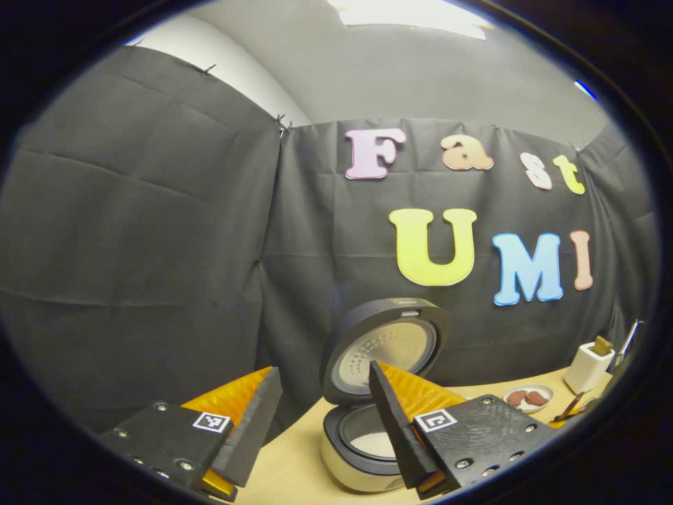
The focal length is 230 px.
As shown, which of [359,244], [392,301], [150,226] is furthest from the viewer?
[359,244]

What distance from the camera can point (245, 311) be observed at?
0.82 m

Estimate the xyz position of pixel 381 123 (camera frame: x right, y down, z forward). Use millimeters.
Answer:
(257, -797, 1019)

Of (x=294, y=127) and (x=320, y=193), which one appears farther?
(x=294, y=127)

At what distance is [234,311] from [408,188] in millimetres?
905

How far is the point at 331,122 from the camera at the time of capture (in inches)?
43.47

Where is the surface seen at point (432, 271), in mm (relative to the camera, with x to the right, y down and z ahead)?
(356, 76, 769)

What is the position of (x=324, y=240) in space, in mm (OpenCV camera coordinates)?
(-50, -57, 919)

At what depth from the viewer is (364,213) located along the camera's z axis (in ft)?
2.96

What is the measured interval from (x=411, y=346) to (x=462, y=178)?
846 millimetres

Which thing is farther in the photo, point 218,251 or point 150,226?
point 218,251

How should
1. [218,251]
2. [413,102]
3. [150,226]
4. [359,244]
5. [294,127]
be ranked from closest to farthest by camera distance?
1. [150,226]
2. [218,251]
3. [359,244]
4. [294,127]
5. [413,102]

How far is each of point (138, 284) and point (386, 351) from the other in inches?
25.71

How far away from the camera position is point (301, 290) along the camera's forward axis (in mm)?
881

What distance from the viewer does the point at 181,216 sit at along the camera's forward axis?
0.59 meters

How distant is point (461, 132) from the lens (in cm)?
88.6

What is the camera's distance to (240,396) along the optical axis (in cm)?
9.5

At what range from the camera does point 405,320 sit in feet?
1.08

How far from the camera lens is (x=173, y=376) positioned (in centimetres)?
45.5

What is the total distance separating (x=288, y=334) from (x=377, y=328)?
64.1 centimetres

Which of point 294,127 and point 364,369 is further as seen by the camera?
point 294,127

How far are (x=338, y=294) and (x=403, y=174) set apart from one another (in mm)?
651

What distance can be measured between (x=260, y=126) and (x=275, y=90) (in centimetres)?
159.6
